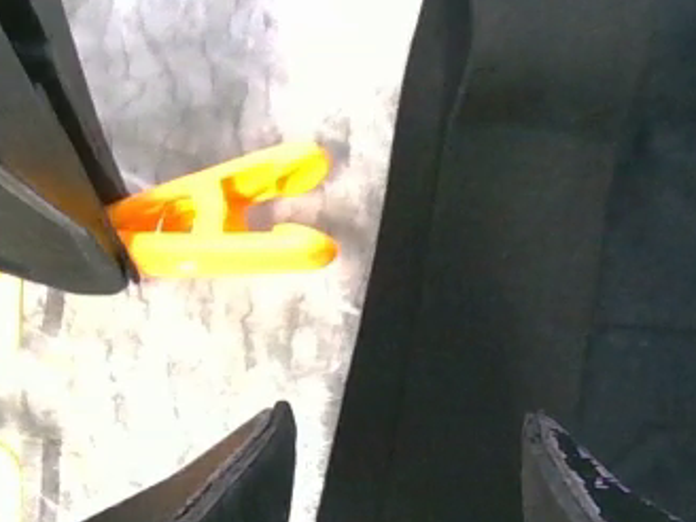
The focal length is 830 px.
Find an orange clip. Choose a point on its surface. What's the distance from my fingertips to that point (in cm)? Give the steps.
Where the fingertips would meet: pixel (407, 433), depth ≈ 14.9 cm
Orange clip: pixel (181, 228), depth ≈ 17.7 cm
Ahead = object depth - fingertip depth = 17.7 - 14.9 = 2.8 cm
Right of the fingertips ≈ -4.9 cm
Down from the fingertips ≈ -4.0 cm
Distance = √(ahead² + right² + down²) = √(2.8² + (-4.9)² + (-4.0)²) = 6.9 cm
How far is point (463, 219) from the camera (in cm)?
18.4
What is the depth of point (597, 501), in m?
0.10
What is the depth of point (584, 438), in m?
0.18
